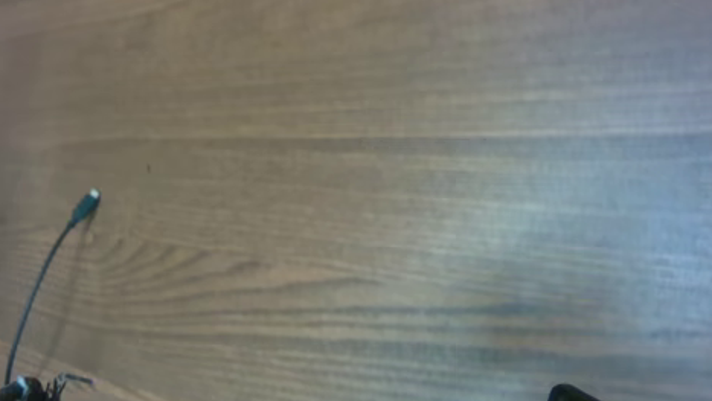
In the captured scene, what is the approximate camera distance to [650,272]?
0.850ft

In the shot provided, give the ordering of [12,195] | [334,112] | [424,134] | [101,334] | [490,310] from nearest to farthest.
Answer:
[490,310] → [424,134] → [334,112] → [101,334] → [12,195]

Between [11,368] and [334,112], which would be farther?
[11,368]

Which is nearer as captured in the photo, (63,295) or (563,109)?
(563,109)

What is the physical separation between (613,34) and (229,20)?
0.895ft

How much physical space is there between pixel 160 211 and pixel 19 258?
0.202 meters

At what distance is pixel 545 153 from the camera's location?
0.288 meters

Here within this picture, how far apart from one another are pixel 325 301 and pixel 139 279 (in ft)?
0.578

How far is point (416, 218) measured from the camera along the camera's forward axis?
311mm

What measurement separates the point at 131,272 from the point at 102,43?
0.229m

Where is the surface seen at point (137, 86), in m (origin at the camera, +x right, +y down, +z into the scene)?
(-0.197, -0.104, 0.434)

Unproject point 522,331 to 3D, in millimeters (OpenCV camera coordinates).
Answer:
(90, 72, 277)

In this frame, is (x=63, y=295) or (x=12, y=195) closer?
(x=63, y=295)

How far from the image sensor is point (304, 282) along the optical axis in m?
0.335

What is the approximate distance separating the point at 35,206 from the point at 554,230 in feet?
1.549

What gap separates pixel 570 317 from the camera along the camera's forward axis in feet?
0.882

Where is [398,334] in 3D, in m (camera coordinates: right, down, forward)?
(0.026, 0.082, 0.303)

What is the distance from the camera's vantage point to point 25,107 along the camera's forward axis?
0.505 metres

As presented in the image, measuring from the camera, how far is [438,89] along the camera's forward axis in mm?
319

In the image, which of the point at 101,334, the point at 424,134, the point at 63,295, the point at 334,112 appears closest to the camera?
the point at 424,134

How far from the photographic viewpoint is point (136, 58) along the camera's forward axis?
1.445 feet

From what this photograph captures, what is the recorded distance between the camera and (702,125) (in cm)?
26.2

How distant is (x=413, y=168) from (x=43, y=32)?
452 millimetres
